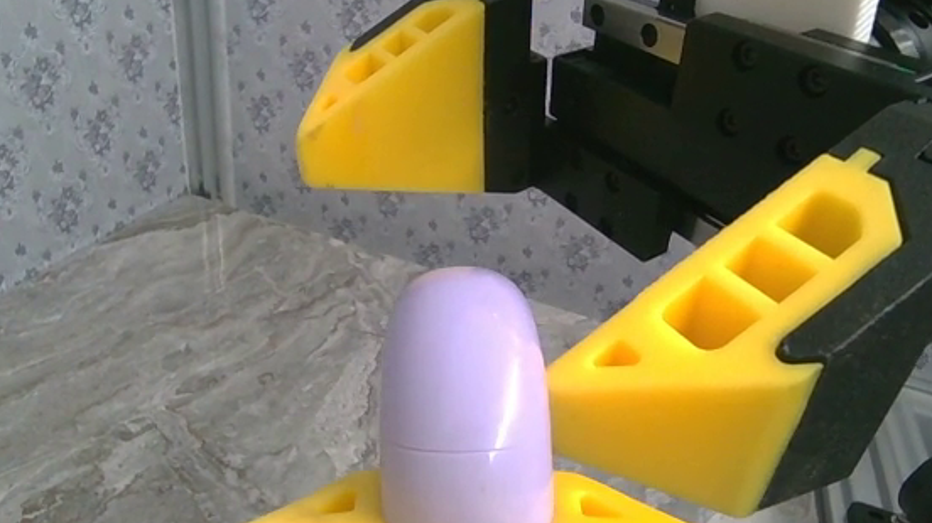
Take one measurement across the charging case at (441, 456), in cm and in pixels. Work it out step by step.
Actual size ≈ 1.9 cm
Edge pixels: (380, 456), (551, 456)
Size in the image = 551 - 380 = 171 px
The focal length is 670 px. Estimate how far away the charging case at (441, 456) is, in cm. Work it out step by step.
Distance from the camera = focal length · actual size / size in the image = 670 · 1.9 / 171 = 7.4 cm
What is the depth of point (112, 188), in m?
0.719
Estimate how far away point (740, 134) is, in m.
0.146
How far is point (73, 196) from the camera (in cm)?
67.3
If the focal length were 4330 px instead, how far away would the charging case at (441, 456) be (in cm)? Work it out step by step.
Distance from the camera = focal length · actual size / size in the image = 4330 · 1.9 / 171 = 48.1 cm
